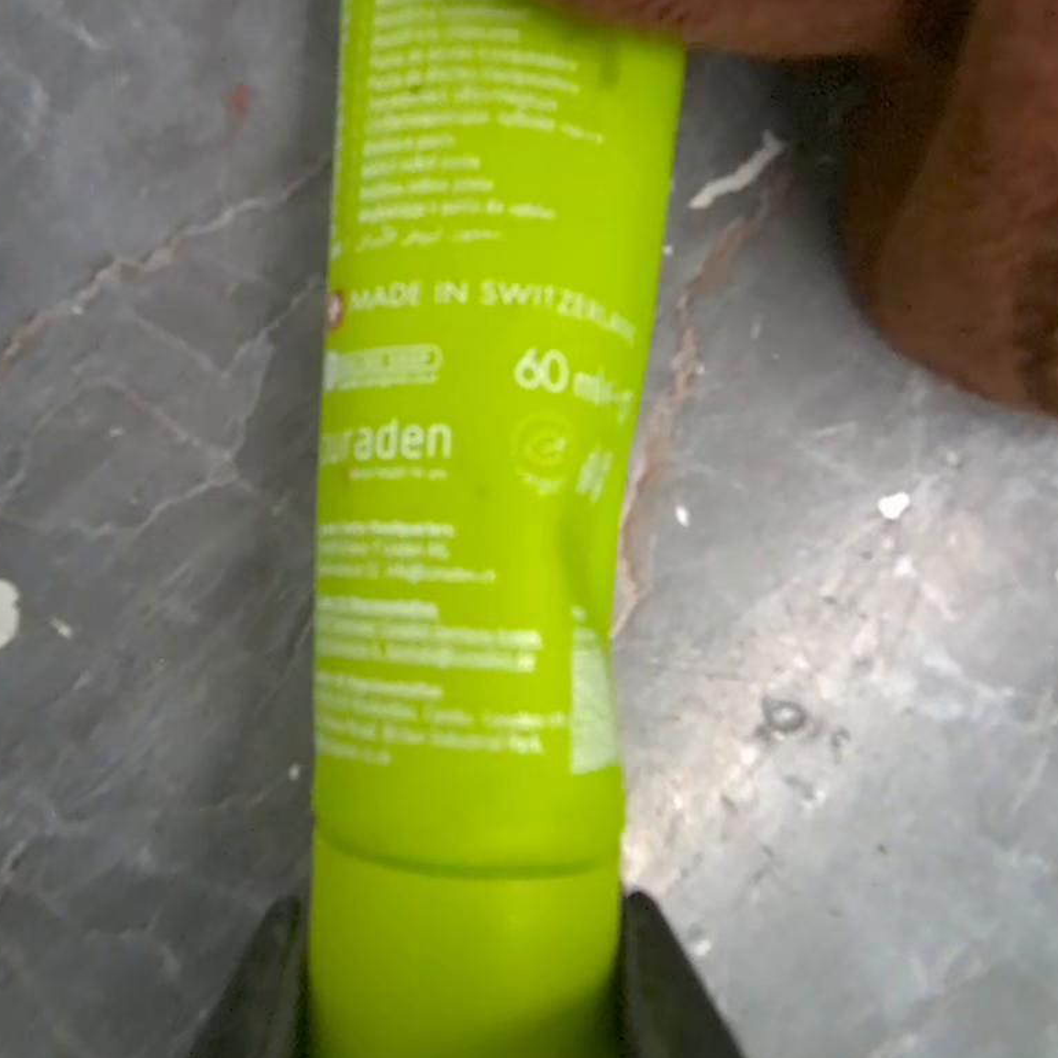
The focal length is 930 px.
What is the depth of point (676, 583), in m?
0.107
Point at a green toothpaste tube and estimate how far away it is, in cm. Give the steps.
Position in the image: (474, 463)
Endpoints: (316, 521), (620, 534)
Apparent size = sqrt((620 - 316)^2 + (534 - 521)^2) = 304 px
Actual size ≈ 2.8 cm
Depth = focal length * actual size / apparent size = 930 * 2.8 / 304 = 8.6 cm
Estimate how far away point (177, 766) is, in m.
0.100
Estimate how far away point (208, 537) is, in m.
0.102
